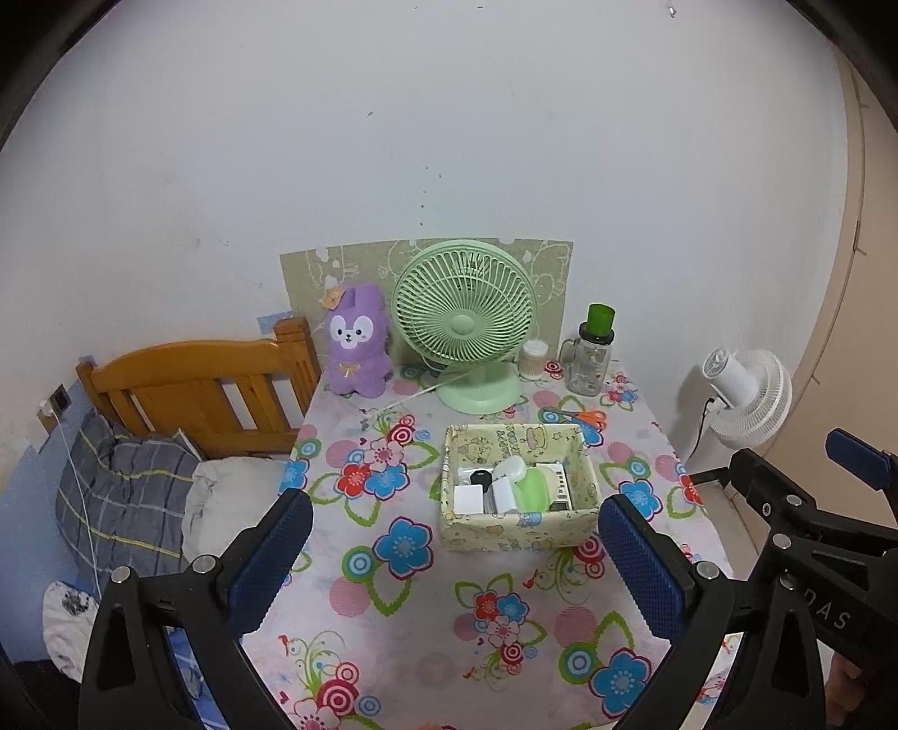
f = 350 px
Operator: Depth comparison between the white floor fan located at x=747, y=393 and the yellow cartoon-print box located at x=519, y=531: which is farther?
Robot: Farther: the white floor fan
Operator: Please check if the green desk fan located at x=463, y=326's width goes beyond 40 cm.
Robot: No.
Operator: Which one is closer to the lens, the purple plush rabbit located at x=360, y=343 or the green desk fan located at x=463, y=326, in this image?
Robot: The green desk fan is closest.
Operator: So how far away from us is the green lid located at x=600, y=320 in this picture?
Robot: Its depth is about 59.1 cm.
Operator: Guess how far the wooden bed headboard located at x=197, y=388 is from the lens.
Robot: Close to 74.8 cm.
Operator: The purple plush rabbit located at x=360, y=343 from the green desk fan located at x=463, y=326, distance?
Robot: It's about 24.7 cm.
